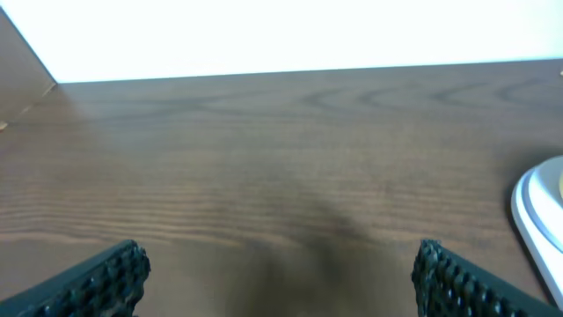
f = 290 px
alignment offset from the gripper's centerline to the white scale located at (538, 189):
right: 23.7 centimetres, down: 6.8 centimetres
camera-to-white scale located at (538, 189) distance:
26.1 centimetres
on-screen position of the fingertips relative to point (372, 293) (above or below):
above
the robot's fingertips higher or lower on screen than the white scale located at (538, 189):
lower
